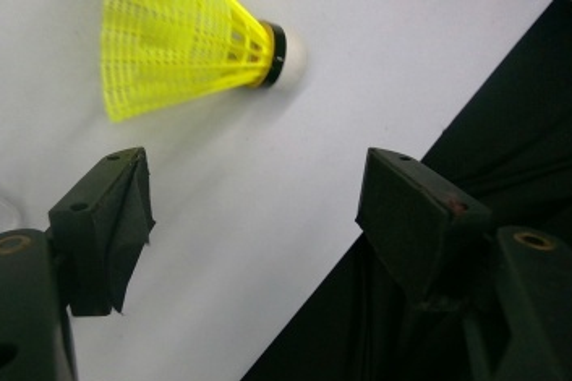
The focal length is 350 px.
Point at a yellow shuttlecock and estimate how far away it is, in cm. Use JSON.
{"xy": [188, 49], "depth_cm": 13.9}
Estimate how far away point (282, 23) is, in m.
0.160
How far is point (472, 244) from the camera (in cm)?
7.5
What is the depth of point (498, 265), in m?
0.069
